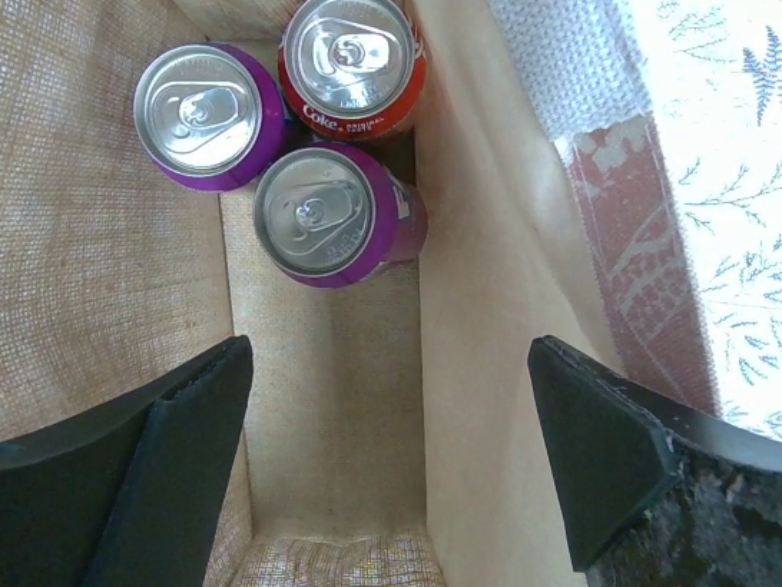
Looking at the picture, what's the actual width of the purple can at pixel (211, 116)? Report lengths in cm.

6.1 cm

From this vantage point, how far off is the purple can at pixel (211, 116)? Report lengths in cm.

23.3 cm

